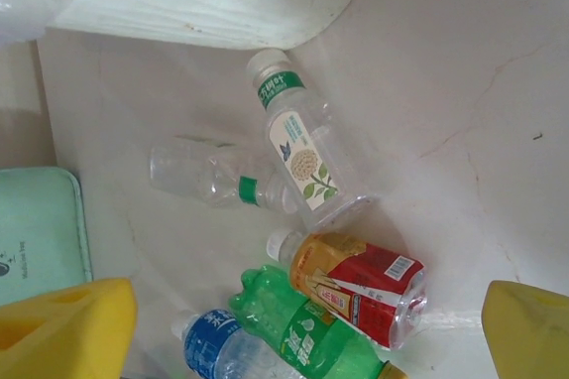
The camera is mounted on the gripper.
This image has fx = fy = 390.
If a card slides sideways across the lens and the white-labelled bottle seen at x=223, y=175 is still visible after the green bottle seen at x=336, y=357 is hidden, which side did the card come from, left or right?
right
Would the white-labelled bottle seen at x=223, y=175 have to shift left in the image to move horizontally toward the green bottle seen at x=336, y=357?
no
